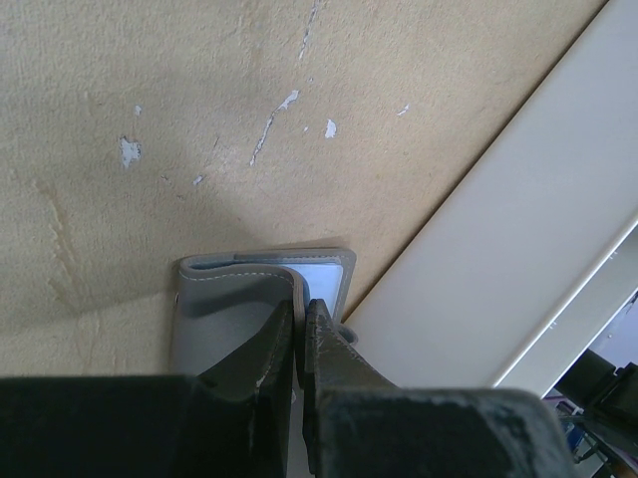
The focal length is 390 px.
Q: Depth of pixel (427, 55) from the viewer?
A: ~15.5 cm
Q: Based on this photo, what's the distance between pixel (516, 347) and pixel (494, 266)?
A: ~3.7 cm
Q: Give the depth of pixel (482, 243) relative to the camera.
A: ~18.5 cm
Q: Tell me the distance from the camera to pixel (516, 347).
A: ~15.8 cm
Q: Estimate depth: pixel (508, 73).
A: ~18.9 cm
Q: I want to know how far pixel (328, 277) is from the camera.
A: ~17.6 cm
